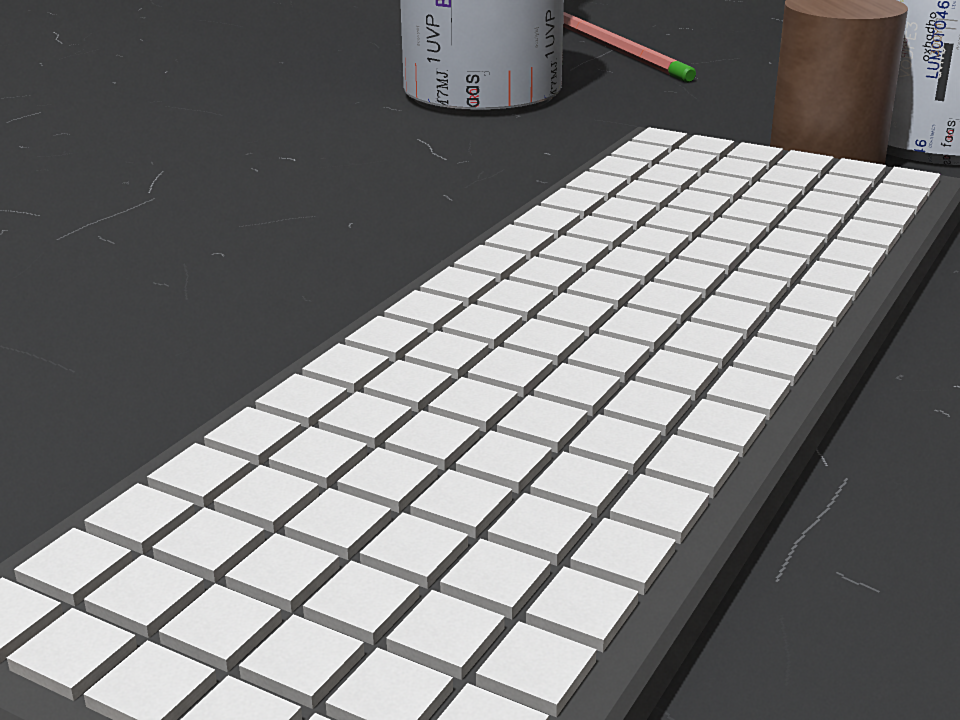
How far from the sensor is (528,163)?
0.511 m

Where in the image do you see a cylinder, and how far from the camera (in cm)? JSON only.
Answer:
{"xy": [838, 77], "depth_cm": 46.6}

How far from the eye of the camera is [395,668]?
226 millimetres

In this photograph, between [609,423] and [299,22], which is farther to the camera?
[299,22]

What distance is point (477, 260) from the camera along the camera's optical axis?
38.4cm

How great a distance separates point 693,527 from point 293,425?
0.097m

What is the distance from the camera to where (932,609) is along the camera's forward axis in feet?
0.870

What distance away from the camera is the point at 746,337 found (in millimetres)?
343

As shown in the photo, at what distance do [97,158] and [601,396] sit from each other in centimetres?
29.5

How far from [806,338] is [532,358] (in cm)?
7.4

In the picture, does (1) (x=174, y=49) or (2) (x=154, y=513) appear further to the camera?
(1) (x=174, y=49)

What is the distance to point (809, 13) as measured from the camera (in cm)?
46.4

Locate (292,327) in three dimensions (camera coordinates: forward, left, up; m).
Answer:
(0.383, 0.057, 0.010)

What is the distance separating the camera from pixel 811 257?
1.273 feet

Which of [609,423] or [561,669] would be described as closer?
[561,669]

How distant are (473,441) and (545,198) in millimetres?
161

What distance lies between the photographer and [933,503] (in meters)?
0.299

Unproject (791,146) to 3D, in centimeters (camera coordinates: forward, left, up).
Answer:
(48.7, -12.0, 8.2)
